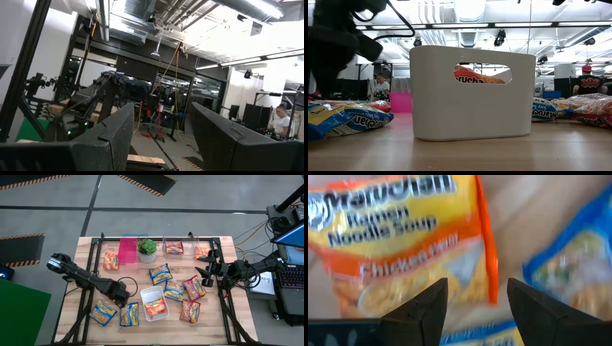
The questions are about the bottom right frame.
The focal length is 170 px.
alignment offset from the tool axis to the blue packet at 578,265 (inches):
3.1 to the right / 0.2 up
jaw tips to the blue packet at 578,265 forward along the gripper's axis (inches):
0.8
